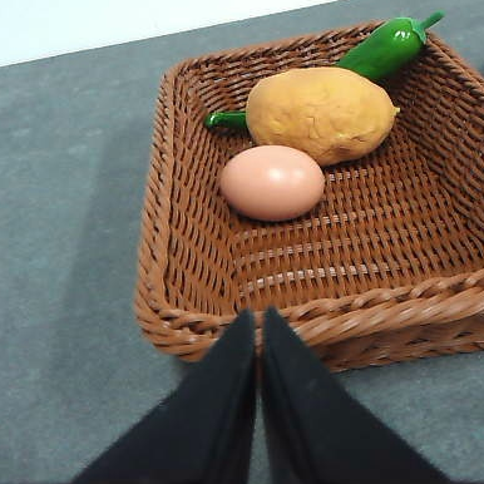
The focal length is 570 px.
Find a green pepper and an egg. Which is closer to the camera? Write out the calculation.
Green pepper: at (398, 40), depth: about 38.4 cm
Egg: at (267, 182), depth: about 31.1 cm
Comparison: 31.1 < 38.4
Answer: egg
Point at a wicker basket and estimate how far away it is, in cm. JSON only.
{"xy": [443, 241], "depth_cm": 30.0}
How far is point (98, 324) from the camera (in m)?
0.300
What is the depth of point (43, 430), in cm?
25.0
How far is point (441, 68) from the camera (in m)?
0.364
